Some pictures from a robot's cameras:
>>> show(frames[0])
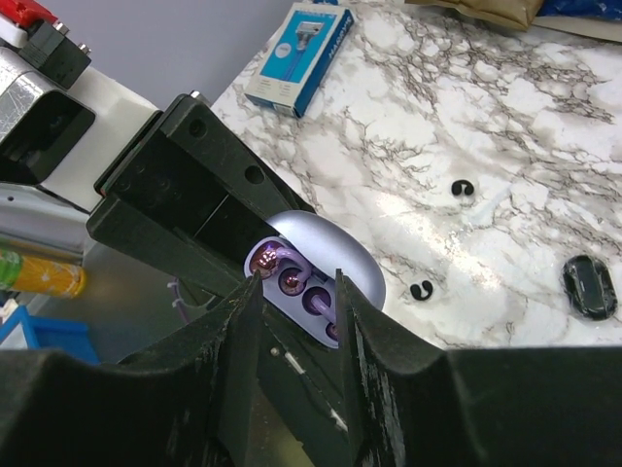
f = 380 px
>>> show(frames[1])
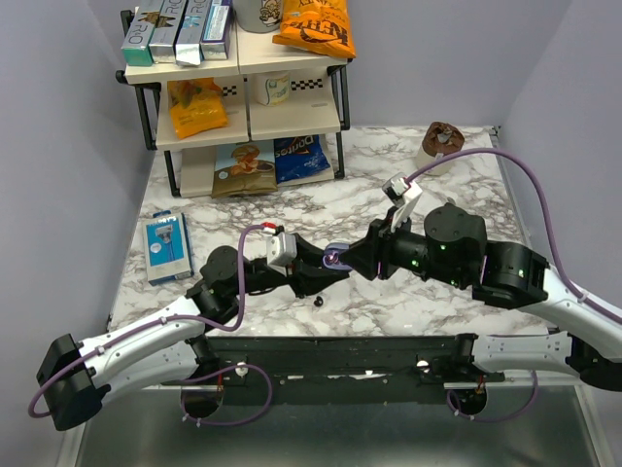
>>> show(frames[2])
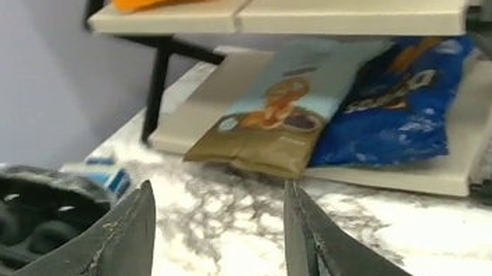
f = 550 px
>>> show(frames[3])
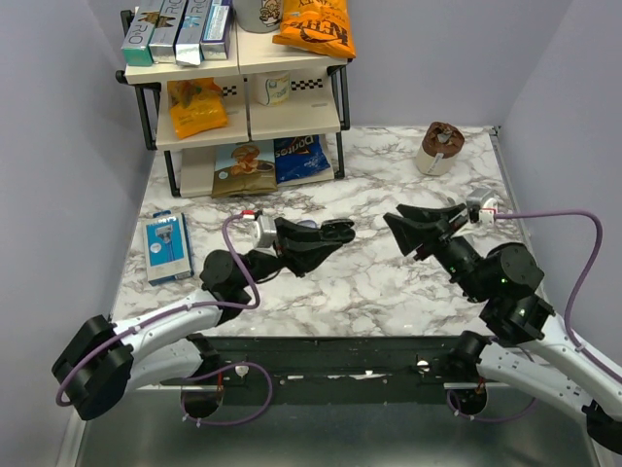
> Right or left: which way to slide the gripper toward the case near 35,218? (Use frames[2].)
left
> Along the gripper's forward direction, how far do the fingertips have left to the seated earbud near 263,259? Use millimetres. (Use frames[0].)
26
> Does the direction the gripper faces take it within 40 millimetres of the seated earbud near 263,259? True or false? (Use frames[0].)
true
